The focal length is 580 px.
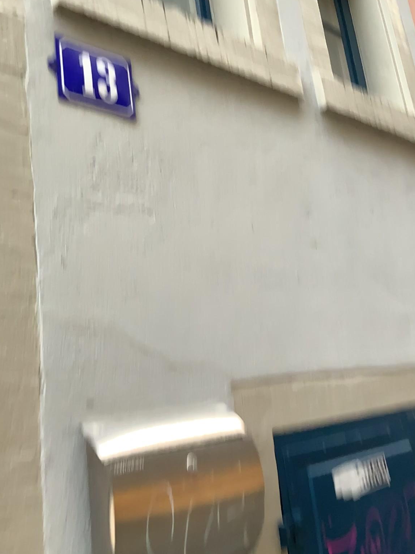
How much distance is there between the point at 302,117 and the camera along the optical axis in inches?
74.3

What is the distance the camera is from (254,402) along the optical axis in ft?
4.73

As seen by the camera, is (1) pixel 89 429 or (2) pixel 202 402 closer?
(1) pixel 89 429

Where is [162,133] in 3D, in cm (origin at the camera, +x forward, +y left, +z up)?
(144, 11, 36)

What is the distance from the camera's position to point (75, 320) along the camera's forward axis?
1.16m

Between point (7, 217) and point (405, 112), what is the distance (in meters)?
1.91

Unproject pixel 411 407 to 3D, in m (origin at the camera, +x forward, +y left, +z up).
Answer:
(1.92, -0.67, -0.42)

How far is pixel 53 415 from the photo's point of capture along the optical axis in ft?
3.54

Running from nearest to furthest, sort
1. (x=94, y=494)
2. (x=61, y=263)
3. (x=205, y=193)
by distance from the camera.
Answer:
(x=94, y=494) < (x=61, y=263) < (x=205, y=193)

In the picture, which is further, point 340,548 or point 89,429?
point 340,548

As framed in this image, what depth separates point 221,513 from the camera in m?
1.16

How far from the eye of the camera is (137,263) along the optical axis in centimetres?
130

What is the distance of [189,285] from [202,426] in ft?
1.10

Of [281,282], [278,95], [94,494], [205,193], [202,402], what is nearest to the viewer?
[94,494]

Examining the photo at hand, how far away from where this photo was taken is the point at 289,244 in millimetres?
1690

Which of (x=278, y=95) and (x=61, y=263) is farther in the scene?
(x=278, y=95)

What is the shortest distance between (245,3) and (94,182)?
1.00m

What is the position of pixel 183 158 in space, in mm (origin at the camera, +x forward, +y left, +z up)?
(1478, 61, 305)

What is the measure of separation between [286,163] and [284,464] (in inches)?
34.3

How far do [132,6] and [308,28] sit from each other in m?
0.87

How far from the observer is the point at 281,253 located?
1655 millimetres

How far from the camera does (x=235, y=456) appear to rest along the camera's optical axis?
48.3 inches

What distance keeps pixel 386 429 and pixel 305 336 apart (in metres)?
0.43
